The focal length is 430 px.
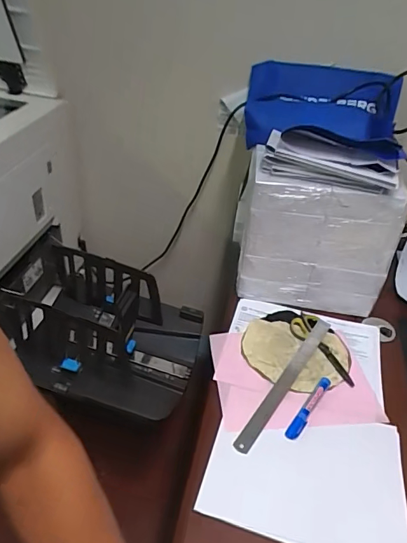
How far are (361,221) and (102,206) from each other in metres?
0.909

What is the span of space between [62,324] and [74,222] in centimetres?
34.3

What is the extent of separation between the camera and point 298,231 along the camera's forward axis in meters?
0.808

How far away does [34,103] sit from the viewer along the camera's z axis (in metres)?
1.077

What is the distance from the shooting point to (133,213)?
1.434m

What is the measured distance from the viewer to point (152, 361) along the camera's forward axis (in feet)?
4.049

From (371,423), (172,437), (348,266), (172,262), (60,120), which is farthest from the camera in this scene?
(172,262)

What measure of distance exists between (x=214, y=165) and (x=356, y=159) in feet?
1.996

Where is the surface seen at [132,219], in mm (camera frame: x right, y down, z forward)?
(-236, -175, 1437)

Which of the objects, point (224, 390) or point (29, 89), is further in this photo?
point (29, 89)

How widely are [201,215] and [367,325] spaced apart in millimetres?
688

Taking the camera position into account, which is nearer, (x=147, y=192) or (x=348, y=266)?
(x=348, y=266)

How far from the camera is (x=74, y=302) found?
131.7 centimetres

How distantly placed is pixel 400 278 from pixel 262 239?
14.44 inches

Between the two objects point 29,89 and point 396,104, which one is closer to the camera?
point 396,104

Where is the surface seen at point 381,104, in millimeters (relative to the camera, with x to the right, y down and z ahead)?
(366, -344, 890)

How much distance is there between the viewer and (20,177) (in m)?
1.097

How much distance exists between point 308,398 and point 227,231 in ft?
2.507

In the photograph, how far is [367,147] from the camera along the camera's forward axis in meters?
0.708

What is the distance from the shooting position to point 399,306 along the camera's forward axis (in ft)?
2.987

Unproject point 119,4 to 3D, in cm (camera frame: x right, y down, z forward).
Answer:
(-16.0, -51.0, 82.5)

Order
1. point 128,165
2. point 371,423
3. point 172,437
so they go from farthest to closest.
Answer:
1. point 128,165
2. point 172,437
3. point 371,423

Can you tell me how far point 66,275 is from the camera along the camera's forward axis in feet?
4.268
